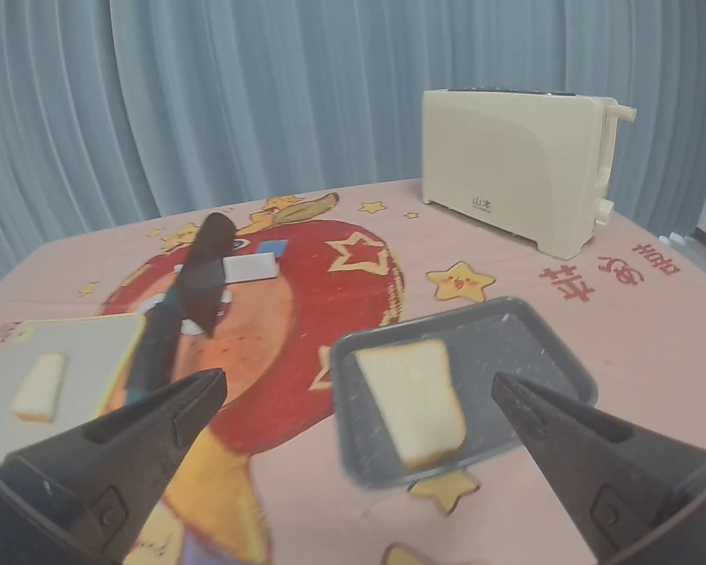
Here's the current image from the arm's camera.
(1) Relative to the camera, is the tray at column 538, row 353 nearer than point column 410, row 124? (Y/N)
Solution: Y
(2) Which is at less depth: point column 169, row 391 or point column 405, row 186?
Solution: It looks like point column 169, row 391 is nearer.
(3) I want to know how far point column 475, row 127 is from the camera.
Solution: That's 265 mm.
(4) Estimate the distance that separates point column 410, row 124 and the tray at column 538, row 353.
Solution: About 912 mm, straight-line.
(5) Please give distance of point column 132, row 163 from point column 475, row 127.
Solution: I get 1138 mm.
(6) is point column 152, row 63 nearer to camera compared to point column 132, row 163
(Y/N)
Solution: Y
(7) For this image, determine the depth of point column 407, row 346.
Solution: It's roughly 200 mm from the lens.
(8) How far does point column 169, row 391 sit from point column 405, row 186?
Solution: approx 456 mm
